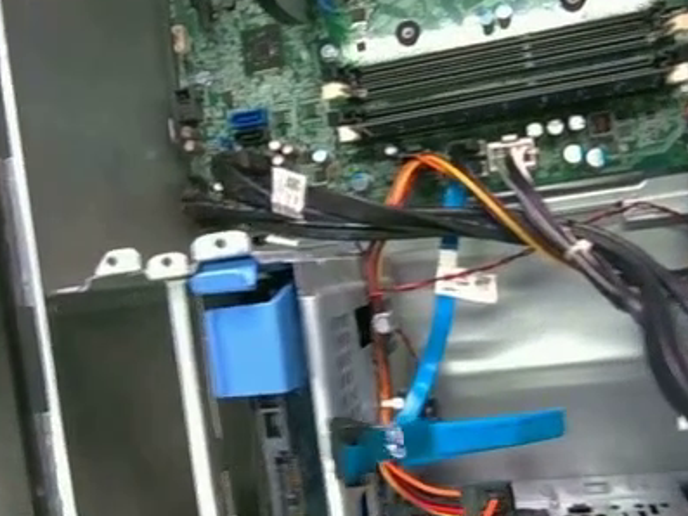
<question>ok so the point at column 451, row 180 and the point at column 207, row 30, which one is further away from the camera in this shot
(A) the point at column 451, row 180
(B) the point at column 207, row 30</question>
<answer>(B) the point at column 207, row 30</answer>
<question>Estimate how far the point at column 451, row 180 lies from the point at column 579, row 454 in the physical scene.
(A) 0.149 meters
(B) 0.088 meters
(C) 0.251 meters</question>
<answer>(A) 0.149 meters</answer>
<question>Report the point-to-point distance between the point at column 139, row 130 and the point at column 170, row 482.
(A) 0.620 meters
(B) 0.155 meters
(C) 0.310 meters</question>
<answer>(B) 0.155 meters</answer>
<question>What's the straight distance from the point at column 153, row 425 over to the point at column 207, row 30?
(A) 0.104 meters
(B) 0.667 meters
(C) 0.193 meters
(D) 0.359 meters</question>
<answer>(C) 0.193 meters</answer>
